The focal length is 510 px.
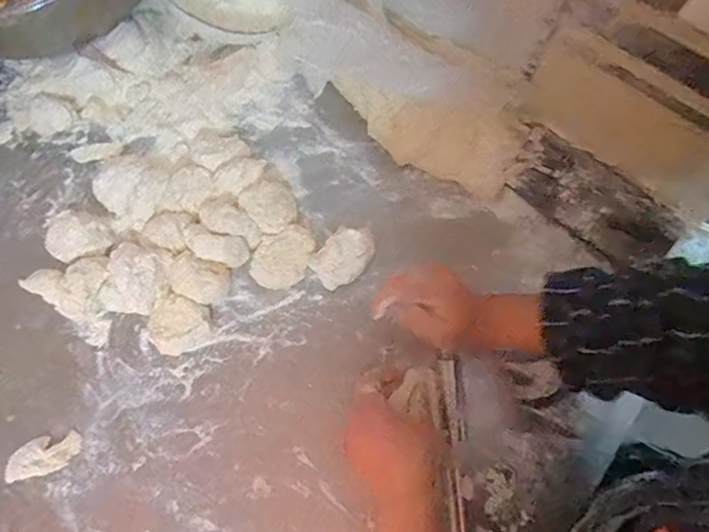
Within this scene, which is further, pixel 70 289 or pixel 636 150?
pixel 636 150

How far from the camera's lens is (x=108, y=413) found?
0.486m

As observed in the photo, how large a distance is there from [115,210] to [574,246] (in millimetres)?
496

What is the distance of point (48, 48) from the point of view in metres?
0.558

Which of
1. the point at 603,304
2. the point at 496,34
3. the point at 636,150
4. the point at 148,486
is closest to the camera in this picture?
the point at 603,304

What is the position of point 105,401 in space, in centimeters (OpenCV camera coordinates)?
(-24.2, 13.2, 49.0)

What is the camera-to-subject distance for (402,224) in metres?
0.547

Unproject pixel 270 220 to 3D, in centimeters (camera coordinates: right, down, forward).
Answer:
(-8.7, -4.7, 52.2)

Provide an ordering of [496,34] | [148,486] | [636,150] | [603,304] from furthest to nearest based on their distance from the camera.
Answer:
[636,150] → [496,34] → [148,486] → [603,304]

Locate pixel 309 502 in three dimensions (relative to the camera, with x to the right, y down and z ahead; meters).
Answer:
(-0.041, 0.216, 0.467)

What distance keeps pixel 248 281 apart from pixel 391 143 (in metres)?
0.217

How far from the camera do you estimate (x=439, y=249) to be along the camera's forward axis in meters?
0.541

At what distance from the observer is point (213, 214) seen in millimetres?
509

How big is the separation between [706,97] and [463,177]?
0.222 meters

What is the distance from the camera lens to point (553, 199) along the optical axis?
0.556 meters

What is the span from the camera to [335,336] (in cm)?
51.0

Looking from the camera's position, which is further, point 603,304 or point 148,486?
point 148,486

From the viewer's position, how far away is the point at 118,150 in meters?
0.571

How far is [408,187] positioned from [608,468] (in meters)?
0.332

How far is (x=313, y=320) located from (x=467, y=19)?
0.353 m

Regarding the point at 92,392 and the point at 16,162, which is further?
the point at 16,162

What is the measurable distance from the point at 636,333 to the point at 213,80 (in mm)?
508

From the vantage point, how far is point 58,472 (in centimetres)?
46.6
